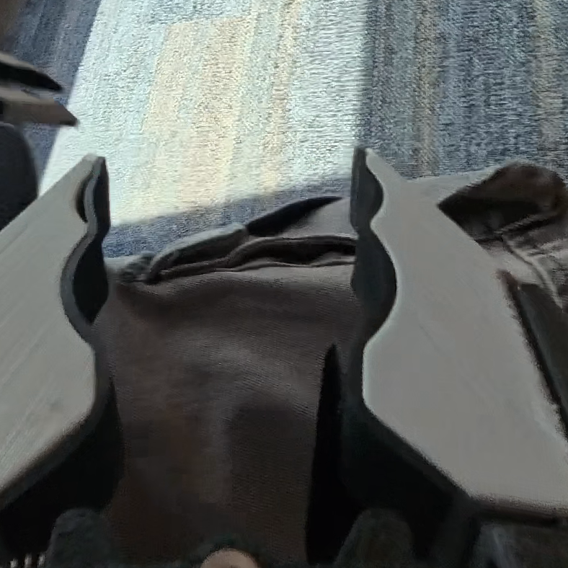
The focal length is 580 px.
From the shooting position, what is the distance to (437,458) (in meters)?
0.071

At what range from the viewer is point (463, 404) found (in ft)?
0.252

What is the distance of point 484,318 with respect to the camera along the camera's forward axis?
3.48 inches

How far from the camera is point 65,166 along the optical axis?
1057 millimetres

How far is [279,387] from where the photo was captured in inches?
5.99
